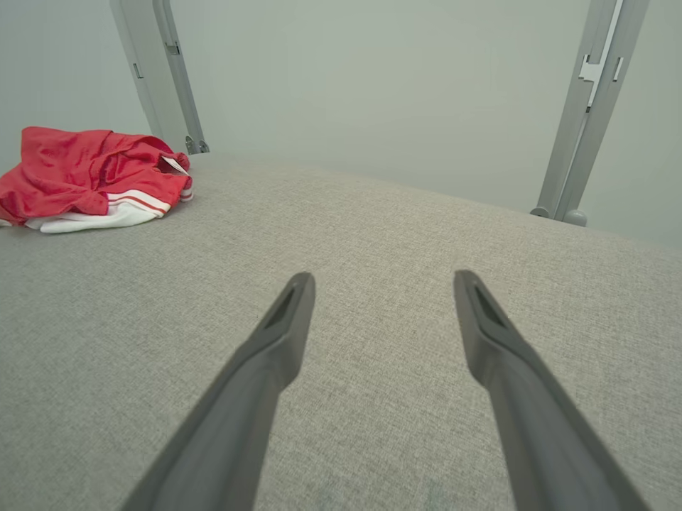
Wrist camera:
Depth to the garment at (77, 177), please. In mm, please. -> Somewhere near 424 millimetres.
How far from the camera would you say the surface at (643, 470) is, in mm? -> About 148 millimetres.
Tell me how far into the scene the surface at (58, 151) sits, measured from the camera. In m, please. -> Estimated at 0.434 metres.
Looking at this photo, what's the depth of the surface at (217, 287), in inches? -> It's 11.3 inches away.
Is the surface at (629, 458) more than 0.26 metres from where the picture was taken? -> no
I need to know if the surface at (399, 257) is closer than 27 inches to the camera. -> yes
